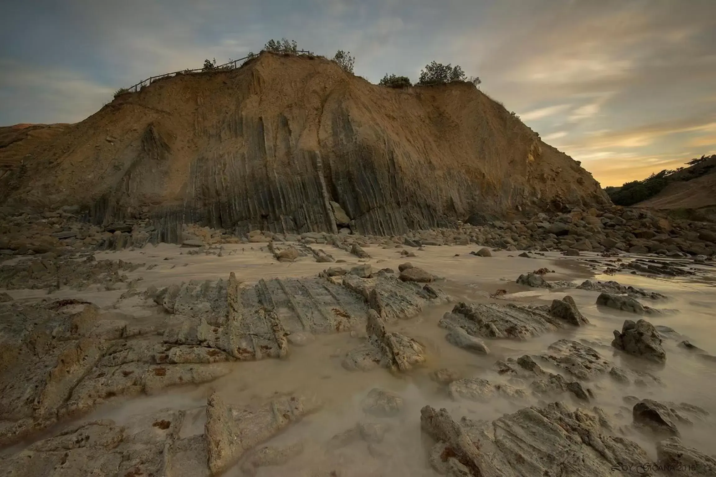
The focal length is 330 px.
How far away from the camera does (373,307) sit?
5.08 metres

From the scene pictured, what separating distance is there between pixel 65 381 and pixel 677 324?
7702 mm

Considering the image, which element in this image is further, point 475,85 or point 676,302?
point 475,85

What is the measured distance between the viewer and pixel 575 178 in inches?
921

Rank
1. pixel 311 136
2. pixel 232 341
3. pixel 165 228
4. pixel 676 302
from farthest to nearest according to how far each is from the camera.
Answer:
pixel 311 136, pixel 165 228, pixel 676 302, pixel 232 341

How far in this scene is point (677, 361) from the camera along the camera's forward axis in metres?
3.75

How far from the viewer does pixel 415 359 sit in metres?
3.67

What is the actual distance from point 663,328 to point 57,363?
7299 millimetres

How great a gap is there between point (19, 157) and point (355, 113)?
21709 mm

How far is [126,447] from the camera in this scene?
2.33 meters

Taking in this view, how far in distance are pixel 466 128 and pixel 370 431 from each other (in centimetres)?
2261

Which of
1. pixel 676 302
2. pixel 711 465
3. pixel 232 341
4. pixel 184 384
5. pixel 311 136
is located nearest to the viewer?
pixel 711 465

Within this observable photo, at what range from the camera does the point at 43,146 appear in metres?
19.8

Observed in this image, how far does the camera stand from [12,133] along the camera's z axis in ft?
77.9

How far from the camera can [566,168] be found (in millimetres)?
23969

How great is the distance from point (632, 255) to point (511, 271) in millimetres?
7393

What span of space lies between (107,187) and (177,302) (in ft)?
50.0

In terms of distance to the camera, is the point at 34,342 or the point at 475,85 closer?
the point at 34,342

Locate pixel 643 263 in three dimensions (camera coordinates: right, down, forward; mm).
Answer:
(8538, 757, 9836)

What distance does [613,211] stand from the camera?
18609 millimetres

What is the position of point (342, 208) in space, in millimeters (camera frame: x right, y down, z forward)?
(-746, -1485, 16297)

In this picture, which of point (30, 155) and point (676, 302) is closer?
point (676, 302)

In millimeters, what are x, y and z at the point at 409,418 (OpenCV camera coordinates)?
(425, 1487, 2719)
